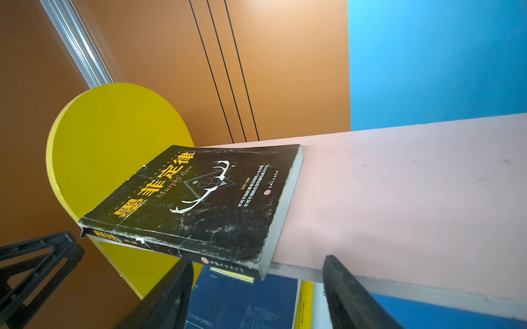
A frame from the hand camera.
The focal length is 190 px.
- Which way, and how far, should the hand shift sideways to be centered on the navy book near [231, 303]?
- Left 40 millimeters
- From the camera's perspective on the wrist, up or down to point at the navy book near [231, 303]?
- Down
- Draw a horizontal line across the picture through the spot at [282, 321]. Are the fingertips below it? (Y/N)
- N
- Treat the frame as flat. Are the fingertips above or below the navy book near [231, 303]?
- Above
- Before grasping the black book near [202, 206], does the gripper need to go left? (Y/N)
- Y
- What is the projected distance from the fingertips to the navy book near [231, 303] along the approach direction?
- 109 millimeters
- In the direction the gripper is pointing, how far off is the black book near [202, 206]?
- 65 millimeters
